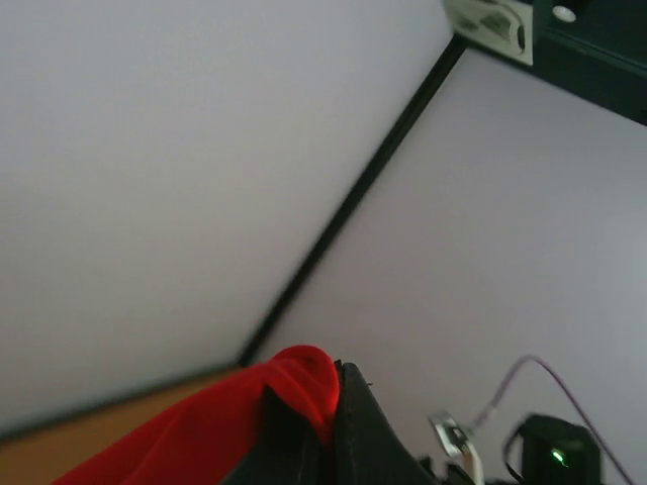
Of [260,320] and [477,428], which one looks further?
[260,320]

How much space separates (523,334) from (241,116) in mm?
663

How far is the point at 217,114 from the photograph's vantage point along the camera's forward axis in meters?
0.533

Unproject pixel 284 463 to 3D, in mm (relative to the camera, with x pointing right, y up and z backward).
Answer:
(-5, -31, -56)

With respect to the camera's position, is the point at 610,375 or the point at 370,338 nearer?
the point at 610,375

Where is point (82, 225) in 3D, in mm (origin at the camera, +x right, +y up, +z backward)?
(-293, 22, -483)

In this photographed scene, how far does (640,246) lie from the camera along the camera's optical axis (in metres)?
0.698

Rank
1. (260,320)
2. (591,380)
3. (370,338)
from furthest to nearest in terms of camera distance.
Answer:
(260,320), (370,338), (591,380)

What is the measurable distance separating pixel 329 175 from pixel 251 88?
1.035ft

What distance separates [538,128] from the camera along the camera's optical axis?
2.587ft

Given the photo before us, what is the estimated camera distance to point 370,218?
3.111 ft

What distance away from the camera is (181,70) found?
0.456 meters

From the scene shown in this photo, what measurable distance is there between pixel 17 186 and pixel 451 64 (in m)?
0.840

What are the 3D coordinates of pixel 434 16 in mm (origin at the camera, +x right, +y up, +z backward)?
(221, 442, -762)

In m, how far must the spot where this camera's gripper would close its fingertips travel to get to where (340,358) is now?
0.898

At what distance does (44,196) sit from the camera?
42.8cm

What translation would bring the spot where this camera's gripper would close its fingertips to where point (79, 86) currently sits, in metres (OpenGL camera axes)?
(-0.241, 0.191, -0.293)

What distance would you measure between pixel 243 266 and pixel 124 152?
1.235ft

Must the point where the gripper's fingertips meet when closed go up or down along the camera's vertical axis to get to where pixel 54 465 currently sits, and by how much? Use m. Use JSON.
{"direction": "down", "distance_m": 0.298}

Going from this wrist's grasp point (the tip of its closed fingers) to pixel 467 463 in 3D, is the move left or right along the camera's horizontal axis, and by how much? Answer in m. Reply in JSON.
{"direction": "right", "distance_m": 0.160}

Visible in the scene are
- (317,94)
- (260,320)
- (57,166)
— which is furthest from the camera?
(260,320)

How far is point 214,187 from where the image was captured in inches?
24.05

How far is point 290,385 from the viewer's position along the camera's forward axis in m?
0.080

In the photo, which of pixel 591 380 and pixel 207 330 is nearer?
pixel 591 380

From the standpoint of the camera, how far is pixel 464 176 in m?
0.851

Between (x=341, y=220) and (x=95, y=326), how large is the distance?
565 mm

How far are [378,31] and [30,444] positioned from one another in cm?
85.7
